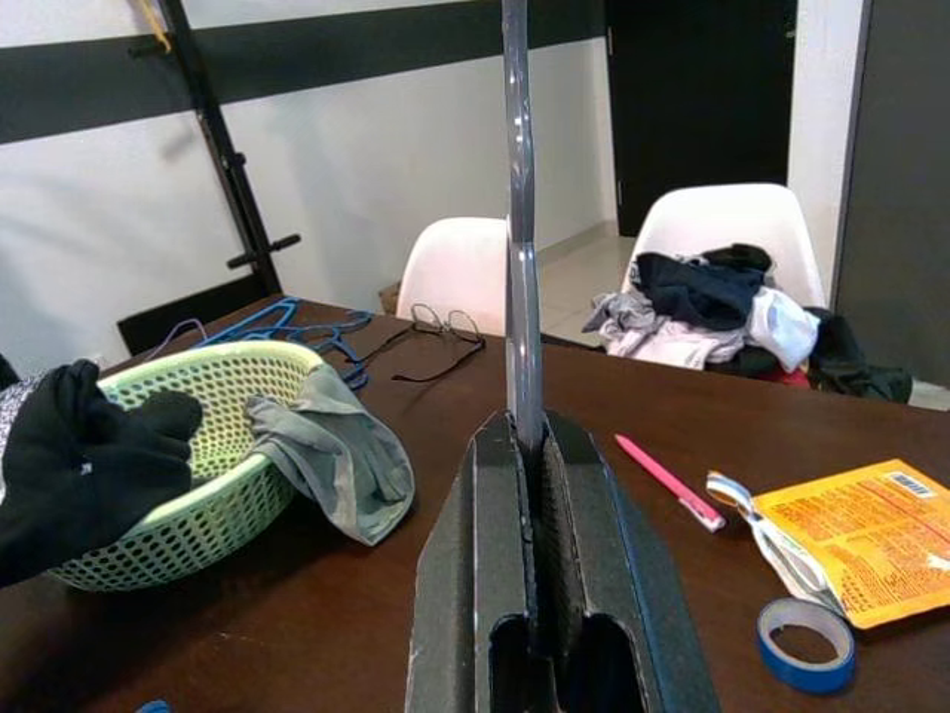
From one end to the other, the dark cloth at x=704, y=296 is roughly 0.185 metres.
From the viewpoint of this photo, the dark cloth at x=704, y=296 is 0.907 metres away.
